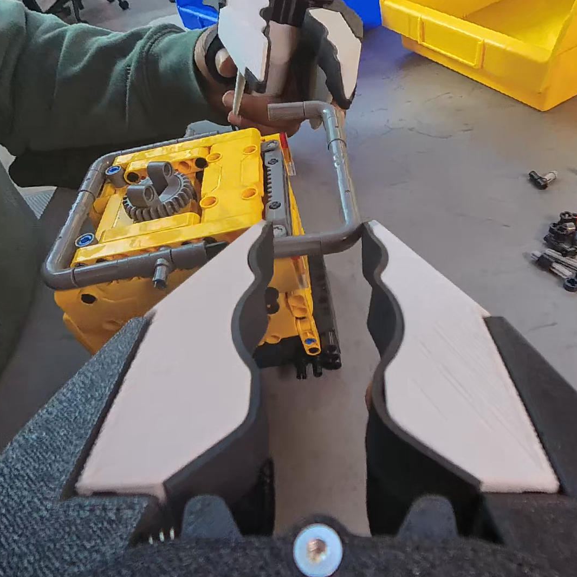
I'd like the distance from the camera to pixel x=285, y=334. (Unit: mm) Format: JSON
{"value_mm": 203}
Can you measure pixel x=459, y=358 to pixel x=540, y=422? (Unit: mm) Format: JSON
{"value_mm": 17}
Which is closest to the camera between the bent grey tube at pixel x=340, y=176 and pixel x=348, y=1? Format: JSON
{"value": "bent grey tube at pixel x=340, y=176"}
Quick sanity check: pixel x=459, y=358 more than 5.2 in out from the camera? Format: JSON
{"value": false}
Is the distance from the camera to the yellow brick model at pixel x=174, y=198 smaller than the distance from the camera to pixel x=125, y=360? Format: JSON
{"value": false}
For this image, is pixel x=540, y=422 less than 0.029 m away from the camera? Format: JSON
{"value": false}
